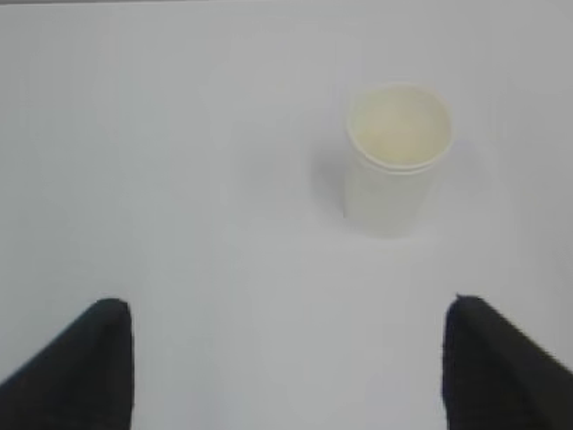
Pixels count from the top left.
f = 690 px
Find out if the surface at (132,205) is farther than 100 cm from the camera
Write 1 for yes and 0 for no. 0
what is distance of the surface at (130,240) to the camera roughly 47.0 cm
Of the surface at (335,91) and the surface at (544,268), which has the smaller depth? the surface at (544,268)
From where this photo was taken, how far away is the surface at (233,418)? roughly 39.9 cm
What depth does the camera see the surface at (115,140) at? roughly 52.6 cm
